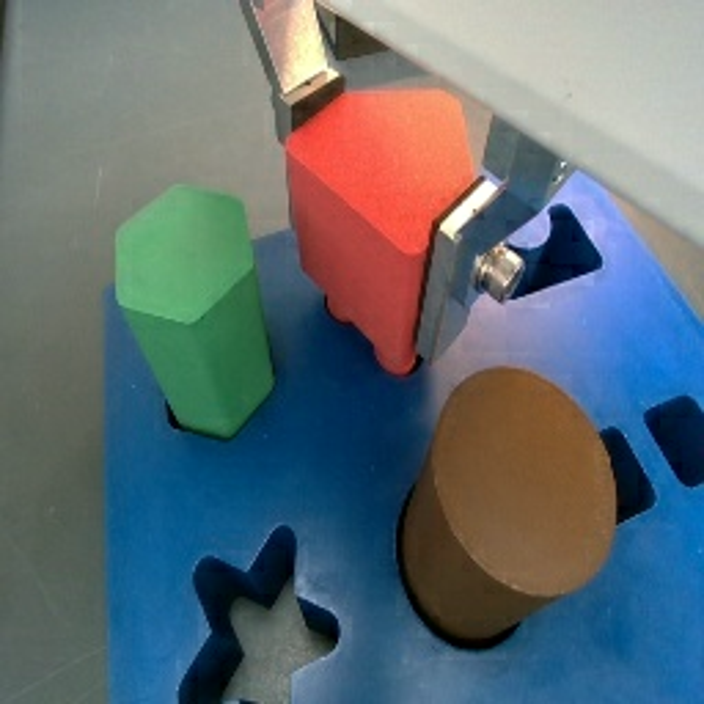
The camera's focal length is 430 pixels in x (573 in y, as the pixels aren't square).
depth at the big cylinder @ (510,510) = 9.4 centimetres
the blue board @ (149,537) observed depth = 14.1 centimetres
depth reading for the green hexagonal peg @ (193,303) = 11.4 centimetres
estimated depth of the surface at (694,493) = 14.1 centimetres
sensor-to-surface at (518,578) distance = 8.8 centimetres
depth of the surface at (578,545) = 9.1 centimetres
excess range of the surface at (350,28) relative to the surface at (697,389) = 17.2 centimetres
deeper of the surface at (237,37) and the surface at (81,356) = the surface at (237,37)
